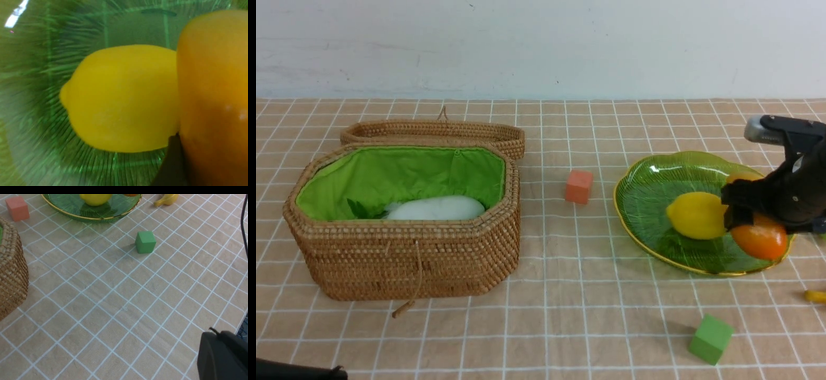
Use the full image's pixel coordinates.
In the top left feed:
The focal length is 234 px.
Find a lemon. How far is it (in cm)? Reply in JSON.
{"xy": [122, 98], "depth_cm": 13.0}
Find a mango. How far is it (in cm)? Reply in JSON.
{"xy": [245, 98], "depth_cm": 8.0}
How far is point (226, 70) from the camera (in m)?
0.08
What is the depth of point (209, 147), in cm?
8.7
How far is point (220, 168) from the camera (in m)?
0.09
